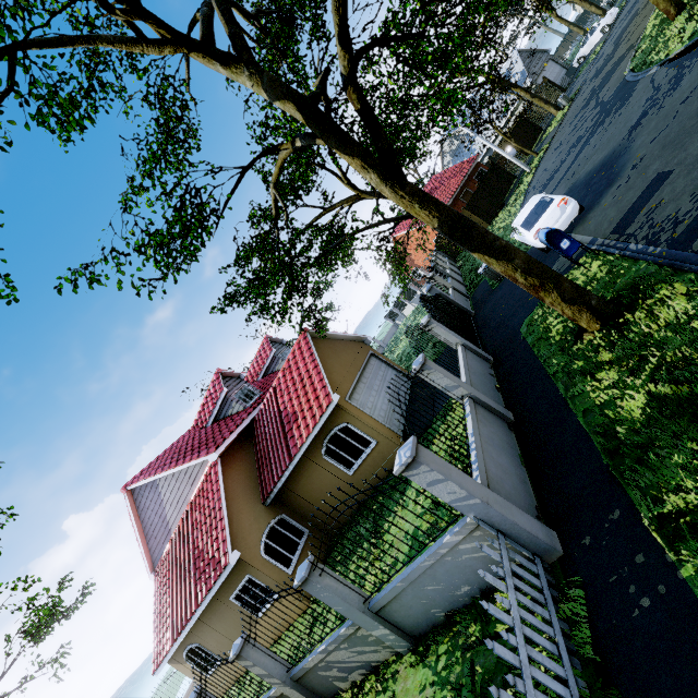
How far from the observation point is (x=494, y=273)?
15.3 m

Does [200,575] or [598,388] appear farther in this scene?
[200,575]

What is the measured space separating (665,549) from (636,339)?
3298 mm

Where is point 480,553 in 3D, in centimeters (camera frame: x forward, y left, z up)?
(514, -194, -301)

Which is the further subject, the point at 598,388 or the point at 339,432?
the point at 339,432

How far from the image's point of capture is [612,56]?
76.4 feet

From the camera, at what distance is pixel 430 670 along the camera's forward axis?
546 cm

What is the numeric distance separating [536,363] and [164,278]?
939cm

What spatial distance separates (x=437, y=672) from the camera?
209 inches

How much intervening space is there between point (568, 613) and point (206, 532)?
45.5 ft

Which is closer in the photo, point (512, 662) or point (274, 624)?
point (512, 662)

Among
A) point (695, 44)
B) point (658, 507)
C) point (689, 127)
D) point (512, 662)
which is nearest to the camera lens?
point (512, 662)

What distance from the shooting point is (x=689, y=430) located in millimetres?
4086

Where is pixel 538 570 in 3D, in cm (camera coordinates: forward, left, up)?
(453, -246, -288)

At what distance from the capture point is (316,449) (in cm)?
1376

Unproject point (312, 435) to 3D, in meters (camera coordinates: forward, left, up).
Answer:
(12.93, 1.35, -3.21)

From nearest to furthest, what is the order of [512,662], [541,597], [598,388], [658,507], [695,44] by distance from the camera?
[512,662] < [658,507] < [541,597] < [598,388] < [695,44]

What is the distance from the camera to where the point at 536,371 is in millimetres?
8086

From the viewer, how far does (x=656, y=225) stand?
7.39 metres

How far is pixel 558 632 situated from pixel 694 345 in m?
3.97

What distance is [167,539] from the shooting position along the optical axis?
18375 mm

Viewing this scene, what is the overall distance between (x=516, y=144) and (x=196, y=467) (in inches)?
1217

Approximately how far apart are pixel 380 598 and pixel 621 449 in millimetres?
4484
